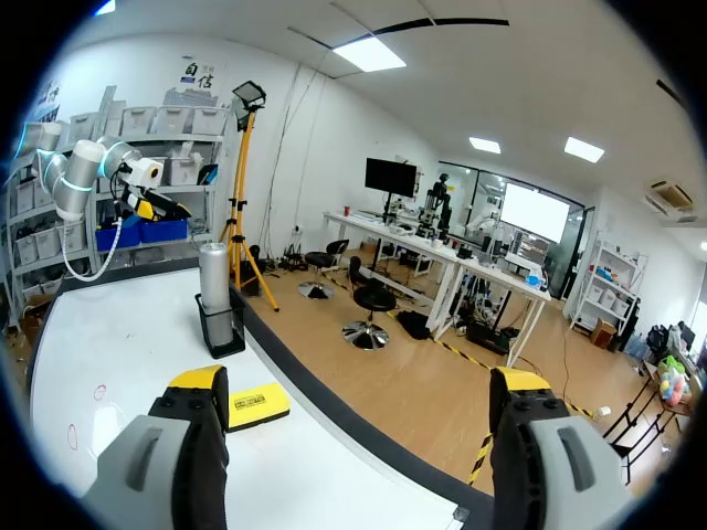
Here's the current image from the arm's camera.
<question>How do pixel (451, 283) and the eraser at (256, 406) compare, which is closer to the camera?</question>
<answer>eraser at (256, 406)</answer>
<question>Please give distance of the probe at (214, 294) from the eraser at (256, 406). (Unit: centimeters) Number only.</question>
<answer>18.6</answer>
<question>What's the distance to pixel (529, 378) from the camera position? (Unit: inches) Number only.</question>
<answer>2.7</answer>
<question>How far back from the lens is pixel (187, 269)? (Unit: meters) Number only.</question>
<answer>0.603</answer>
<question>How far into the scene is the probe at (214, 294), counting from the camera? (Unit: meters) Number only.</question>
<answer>0.321</answer>
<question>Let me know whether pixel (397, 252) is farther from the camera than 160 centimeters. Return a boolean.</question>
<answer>True</answer>
